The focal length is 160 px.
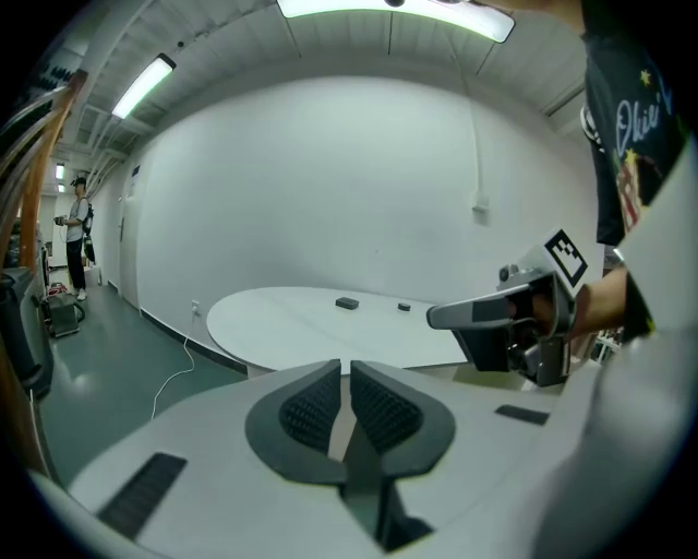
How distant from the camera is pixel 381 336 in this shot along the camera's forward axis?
380mm

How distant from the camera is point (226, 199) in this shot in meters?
0.90

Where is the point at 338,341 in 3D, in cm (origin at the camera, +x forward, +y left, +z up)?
(33.4, 1.9, -13.3)

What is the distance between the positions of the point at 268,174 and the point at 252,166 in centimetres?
15.8

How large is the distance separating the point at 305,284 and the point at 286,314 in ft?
1.58

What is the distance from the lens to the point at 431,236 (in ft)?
2.61

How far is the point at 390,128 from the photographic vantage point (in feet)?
2.44

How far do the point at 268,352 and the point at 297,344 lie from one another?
0.06m

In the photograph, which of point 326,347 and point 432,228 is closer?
point 326,347

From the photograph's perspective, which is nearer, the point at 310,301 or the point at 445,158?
the point at 310,301

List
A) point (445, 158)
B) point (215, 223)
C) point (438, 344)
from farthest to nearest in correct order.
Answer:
point (215, 223)
point (445, 158)
point (438, 344)

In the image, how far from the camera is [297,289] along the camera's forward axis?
2.285ft

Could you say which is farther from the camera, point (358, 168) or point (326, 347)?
point (358, 168)

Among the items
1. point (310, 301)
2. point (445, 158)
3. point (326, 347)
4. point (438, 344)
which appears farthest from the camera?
point (445, 158)

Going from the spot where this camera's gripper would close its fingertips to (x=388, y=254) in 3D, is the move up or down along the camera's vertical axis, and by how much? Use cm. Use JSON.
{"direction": "up", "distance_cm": 17.3}

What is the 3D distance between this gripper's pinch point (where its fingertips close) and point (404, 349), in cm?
26.6

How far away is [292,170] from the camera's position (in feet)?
2.73

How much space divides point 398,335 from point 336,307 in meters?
0.23

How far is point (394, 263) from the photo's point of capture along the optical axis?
0.83 metres

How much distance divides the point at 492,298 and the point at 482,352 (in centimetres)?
6.9

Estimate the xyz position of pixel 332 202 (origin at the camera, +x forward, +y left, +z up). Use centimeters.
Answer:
(82.9, 8.3, 40.2)

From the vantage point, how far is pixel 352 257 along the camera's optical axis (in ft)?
2.79

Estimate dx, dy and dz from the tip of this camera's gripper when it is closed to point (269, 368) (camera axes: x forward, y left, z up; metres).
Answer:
(0.104, 0.123, -0.081)

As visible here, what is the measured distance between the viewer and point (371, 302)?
2.227ft

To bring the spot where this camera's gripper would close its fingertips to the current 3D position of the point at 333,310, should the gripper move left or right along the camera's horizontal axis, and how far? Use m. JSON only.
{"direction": "left", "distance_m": 0.054}

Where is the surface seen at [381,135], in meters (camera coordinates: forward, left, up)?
(0.756, -0.190, 0.808)

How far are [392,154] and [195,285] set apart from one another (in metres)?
1.62
